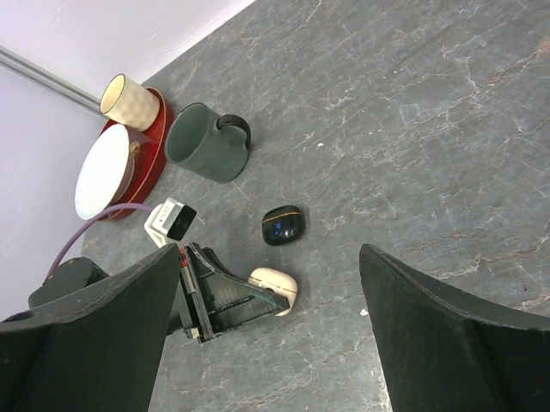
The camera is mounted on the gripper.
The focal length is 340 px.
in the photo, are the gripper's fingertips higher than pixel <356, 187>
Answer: No
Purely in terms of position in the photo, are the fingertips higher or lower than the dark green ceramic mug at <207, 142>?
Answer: Lower
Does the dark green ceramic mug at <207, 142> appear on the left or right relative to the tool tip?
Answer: Left
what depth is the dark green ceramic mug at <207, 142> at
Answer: 16.6 inches
